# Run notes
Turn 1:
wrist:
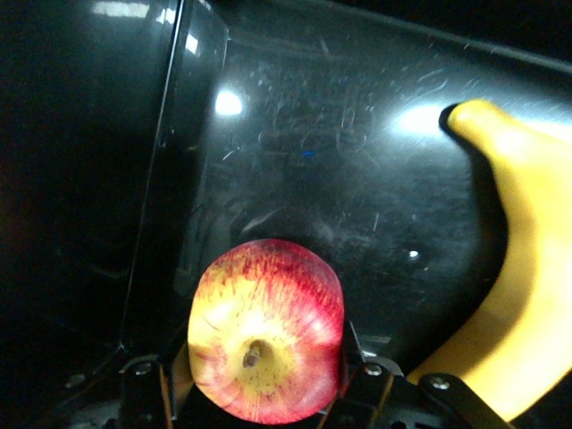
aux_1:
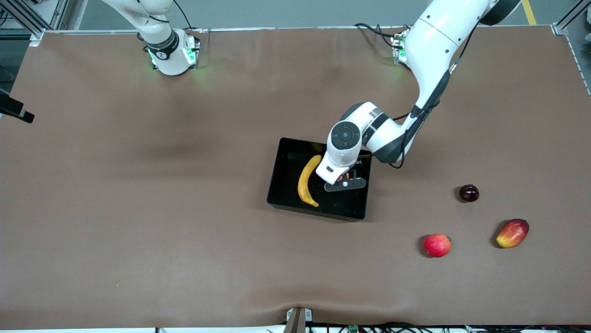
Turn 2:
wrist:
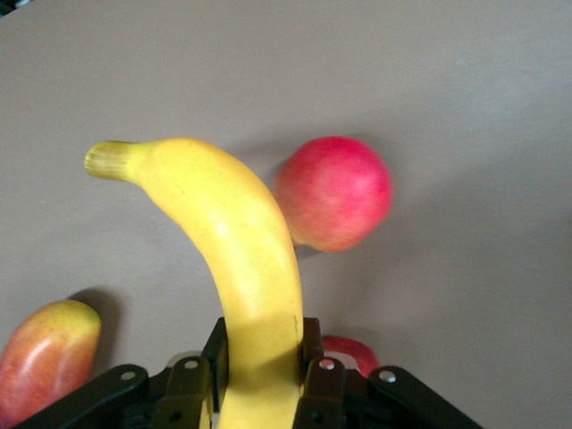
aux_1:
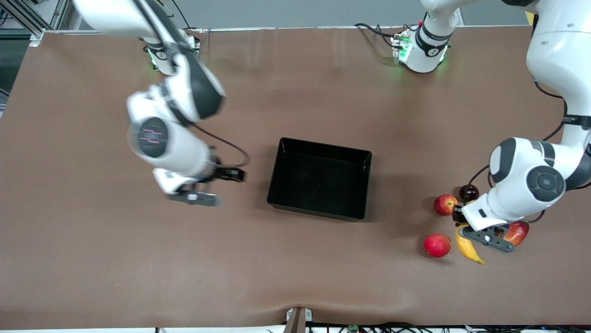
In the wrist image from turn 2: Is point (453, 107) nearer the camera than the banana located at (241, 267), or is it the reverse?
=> The banana located at (241, 267).
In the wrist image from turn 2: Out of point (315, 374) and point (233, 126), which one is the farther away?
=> Point (233, 126).
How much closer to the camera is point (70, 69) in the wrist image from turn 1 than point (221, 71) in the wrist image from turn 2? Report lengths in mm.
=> 150mm.
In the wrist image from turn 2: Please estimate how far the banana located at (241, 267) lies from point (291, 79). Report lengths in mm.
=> Approx. 183mm.
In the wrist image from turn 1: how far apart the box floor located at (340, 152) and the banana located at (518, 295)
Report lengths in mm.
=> Approx. 107mm.
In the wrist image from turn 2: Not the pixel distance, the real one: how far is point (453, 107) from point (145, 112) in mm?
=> Approx. 239mm.
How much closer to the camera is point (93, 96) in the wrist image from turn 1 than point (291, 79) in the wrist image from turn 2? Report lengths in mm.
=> 132mm.
